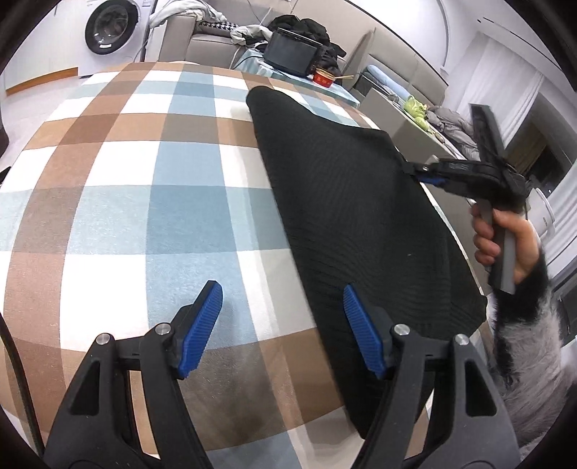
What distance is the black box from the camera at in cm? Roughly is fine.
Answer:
Approximately 94 cm.
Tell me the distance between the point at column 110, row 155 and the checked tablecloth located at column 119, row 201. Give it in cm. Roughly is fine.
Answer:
Just about 7 cm.
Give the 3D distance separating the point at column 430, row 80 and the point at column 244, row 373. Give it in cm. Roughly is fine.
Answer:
474 cm
